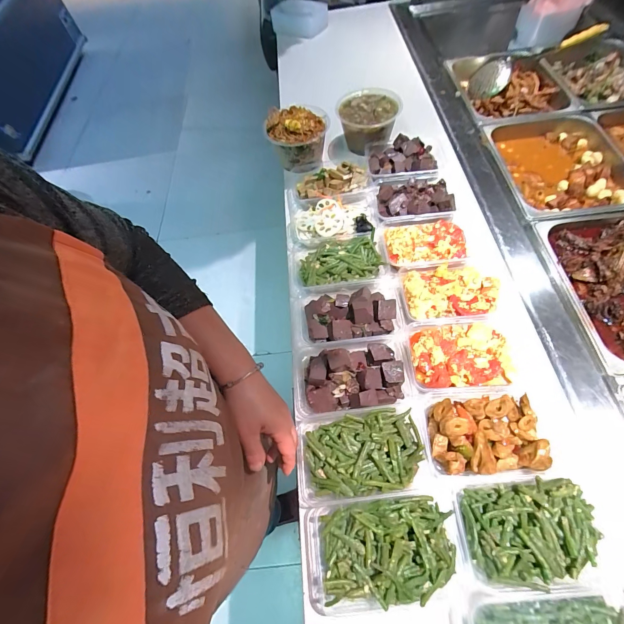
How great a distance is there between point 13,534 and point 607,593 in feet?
1.70

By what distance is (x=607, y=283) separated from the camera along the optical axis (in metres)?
0.54

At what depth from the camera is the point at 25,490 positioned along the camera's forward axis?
0.470 ft

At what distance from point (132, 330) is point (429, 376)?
382 millimetres

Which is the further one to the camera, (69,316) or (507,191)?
(507,191)

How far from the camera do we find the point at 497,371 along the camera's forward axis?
43.8cm

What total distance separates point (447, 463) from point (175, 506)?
1.076 feet

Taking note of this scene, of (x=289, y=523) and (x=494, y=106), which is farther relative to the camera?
(x=289, y=523)

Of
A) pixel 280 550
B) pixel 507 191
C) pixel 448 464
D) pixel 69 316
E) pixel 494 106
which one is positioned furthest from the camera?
pixel 280 550

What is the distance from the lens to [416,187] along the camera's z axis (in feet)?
2.13

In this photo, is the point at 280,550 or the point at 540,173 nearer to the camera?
the point at 540,173

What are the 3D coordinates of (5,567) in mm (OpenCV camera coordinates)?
(-124, 104, 131)

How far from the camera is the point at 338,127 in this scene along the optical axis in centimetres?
78.2

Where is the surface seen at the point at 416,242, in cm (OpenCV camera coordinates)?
(19.3, -12.4, 58.0)

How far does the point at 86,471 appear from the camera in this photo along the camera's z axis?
165mm

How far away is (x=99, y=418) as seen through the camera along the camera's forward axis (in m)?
0.18

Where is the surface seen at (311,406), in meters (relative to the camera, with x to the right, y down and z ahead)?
(0.000, 0.140, 0.459)

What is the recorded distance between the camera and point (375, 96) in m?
0.75

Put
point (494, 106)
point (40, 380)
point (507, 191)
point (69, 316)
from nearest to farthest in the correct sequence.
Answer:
point (40, 380) → point (69, 316) → point (507, 191) → point (494, 106)

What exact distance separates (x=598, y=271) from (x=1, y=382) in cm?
77.7

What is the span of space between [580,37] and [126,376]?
139.9 centimetres

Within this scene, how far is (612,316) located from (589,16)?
1.33 m

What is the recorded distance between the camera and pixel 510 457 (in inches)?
15.20
